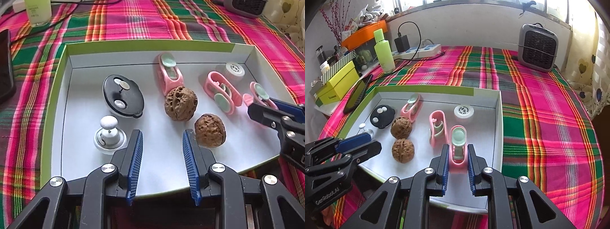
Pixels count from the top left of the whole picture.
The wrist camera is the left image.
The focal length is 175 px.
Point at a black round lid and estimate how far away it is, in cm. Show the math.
Position in the image: (123, 99)
Edges: (102, 87), (144, 106)
Apparent span = sqrt((144 - 102)^2 + (106 - 87)^2) = 46 px
True span: about 4.1 cm
Distance from the camera = focal length * true span / apparent span = 175 * 4.1 / 46 = 15.6 cm
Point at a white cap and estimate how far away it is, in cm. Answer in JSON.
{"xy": [232, 71], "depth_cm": 19.3}
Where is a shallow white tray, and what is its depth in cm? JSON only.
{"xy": [60, 97], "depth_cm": 13.8}
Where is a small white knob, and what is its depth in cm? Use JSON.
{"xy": [109, 136], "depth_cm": 12.1}
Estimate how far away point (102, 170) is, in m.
0.075
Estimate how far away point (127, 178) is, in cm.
7.3
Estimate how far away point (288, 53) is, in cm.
31.4
